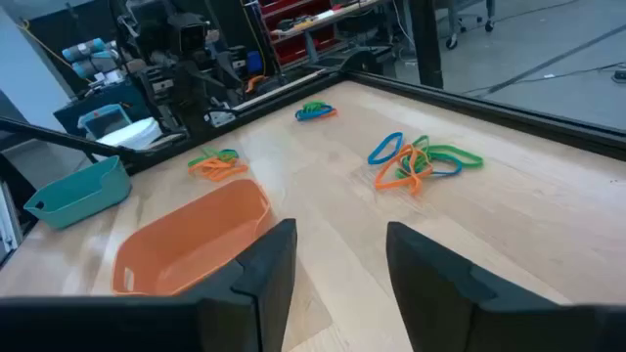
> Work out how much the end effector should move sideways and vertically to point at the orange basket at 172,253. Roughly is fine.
0.17 m to the left and 0.15 m down
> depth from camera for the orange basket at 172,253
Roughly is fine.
roughly 0.36 m
